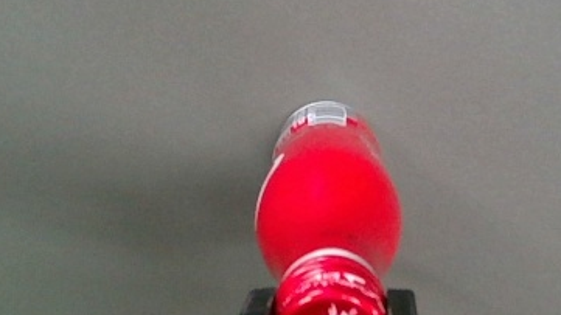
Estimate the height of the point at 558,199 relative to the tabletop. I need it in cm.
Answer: It's 0.0 centimetres up.
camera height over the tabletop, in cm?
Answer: The camera is at 30.5 centimetres.
